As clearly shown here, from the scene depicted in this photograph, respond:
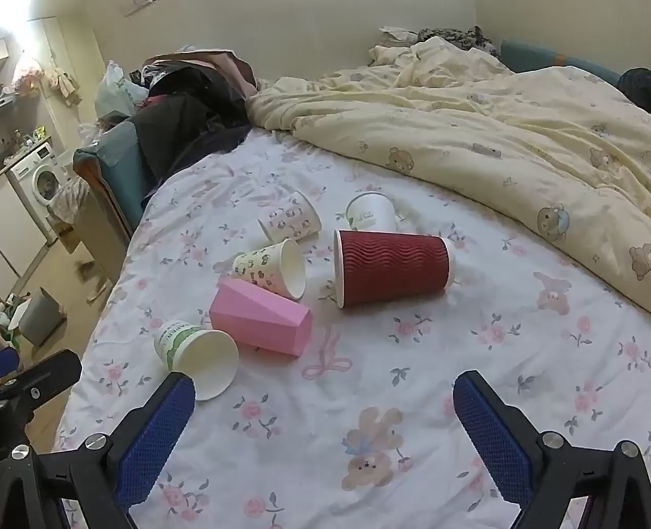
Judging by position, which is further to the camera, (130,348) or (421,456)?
(130,348)

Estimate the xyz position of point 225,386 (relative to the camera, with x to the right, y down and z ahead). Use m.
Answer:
(-0.102, 0.123, 0.293)

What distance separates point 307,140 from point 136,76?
103.9cm

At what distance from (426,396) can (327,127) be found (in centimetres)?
58.5

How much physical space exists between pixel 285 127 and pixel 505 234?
66.7 centimetres

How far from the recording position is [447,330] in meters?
0.305

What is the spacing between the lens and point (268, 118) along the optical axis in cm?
88.5

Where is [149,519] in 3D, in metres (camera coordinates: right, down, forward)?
(-0.158, 0.224, 0.179)

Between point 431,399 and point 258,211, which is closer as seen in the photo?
point 431,399

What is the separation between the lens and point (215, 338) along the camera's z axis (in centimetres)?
28.1

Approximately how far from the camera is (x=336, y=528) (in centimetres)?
17.6

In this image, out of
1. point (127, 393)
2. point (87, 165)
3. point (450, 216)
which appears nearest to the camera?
point (127, 393)

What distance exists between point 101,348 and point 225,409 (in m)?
0.208

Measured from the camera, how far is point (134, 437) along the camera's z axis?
69 millimetres

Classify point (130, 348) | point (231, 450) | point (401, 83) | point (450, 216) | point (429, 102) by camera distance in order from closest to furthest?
point (231, 450)
point (130, 348)
point (450, 216)
point (429, 102)
point (401, 83)

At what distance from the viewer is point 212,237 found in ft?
1.638

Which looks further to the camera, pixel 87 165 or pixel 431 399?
pixel 87 165

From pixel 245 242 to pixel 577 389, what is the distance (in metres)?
0.475

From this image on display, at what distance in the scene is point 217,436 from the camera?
0.838 feet

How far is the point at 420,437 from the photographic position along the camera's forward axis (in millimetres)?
227

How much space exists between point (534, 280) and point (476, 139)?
28.3 centimetres

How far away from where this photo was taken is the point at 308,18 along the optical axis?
1.224 meters

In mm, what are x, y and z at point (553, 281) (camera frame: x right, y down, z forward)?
(271, 16, 305)
